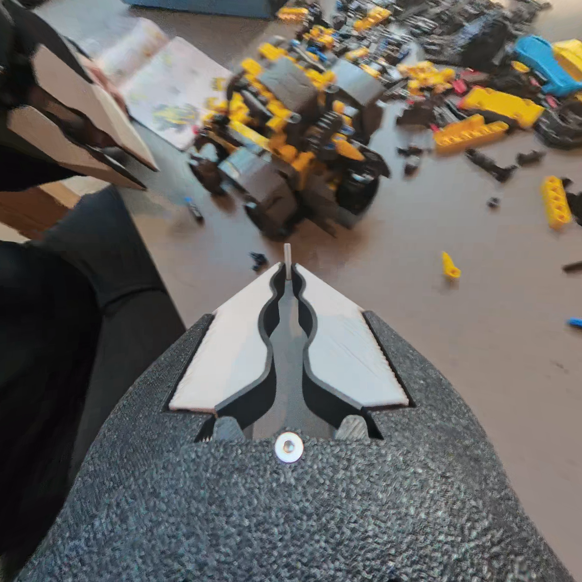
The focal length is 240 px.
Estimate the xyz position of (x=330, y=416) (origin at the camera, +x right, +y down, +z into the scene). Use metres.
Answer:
(0.012, 0.037, 0.072)

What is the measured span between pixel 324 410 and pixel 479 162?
243 mm

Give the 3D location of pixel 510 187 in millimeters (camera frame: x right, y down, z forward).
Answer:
(174, -82, 194)

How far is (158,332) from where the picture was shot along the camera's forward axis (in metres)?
0.315

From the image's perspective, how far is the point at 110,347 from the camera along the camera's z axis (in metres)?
0.309

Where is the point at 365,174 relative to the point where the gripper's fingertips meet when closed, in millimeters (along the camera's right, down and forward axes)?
(52, -68, 18)

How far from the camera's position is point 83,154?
0.188m

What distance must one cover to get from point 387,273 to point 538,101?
0.210 metres

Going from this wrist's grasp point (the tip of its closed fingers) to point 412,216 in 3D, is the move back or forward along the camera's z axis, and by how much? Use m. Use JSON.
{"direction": "forward", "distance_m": 0.048}

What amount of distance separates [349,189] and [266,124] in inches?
2.65

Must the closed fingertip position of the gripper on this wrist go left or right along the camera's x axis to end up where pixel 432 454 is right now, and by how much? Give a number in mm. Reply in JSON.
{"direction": "right", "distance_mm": 32}

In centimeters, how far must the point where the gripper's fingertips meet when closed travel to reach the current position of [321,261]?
5.5

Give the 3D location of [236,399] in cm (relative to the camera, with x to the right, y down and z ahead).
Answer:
(-1.4, 2.9, 6.5)

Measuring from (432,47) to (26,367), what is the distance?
533mm

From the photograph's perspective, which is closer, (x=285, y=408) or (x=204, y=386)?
(x=204, y=386)

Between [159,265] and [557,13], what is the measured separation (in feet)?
1.553

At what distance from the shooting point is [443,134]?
0.704 ft

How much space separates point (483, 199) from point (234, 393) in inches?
9.24

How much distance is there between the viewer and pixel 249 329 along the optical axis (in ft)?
0.288

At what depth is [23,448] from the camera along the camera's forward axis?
9.67 inches

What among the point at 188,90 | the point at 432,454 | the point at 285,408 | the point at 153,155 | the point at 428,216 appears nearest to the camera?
the point at 432,454

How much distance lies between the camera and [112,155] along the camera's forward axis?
0.288m

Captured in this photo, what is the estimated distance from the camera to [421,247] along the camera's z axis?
190mm

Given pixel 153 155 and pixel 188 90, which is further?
pixel 188 90

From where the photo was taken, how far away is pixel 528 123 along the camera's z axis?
202mm

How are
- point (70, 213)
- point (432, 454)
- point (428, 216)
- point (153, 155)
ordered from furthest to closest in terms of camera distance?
point (70, 213)
point (153, 155)
point (428, 216)
point (432, 454)

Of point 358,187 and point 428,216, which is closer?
point 358,187
